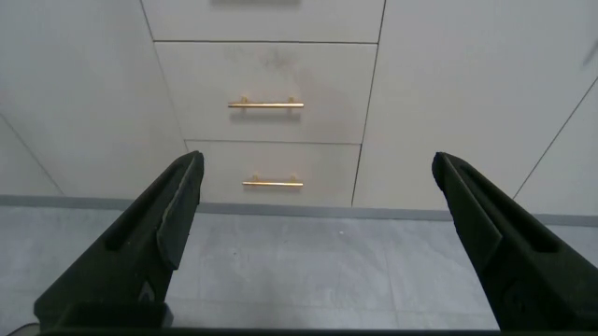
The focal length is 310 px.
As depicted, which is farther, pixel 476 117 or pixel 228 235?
pixel 228 235

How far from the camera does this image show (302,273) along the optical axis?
78.2 centimetres

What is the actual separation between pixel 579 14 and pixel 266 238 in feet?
2.619

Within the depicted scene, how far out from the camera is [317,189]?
2.710ft

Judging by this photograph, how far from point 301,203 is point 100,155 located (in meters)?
0.537

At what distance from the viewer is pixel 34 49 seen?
582 millimetres

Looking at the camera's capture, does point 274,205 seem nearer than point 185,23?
No

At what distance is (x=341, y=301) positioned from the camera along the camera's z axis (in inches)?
28.47

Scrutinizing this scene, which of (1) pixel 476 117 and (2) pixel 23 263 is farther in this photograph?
(2) pixel 23 263

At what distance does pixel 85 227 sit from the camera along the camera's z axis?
911 mm

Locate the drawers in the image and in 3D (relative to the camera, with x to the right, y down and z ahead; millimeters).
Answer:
(271, 79), at (-53, -172, 605)

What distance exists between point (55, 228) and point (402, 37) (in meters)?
1.067

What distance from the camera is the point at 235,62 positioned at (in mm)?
581

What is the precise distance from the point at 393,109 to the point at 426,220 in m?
0.413

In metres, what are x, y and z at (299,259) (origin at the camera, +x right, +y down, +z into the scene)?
(0.003, 0.244, 0.815)

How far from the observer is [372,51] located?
0.559m

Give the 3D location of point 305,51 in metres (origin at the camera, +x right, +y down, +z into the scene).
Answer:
(0.013, -0.212, 0.563)

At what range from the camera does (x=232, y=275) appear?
78.5 centimetres
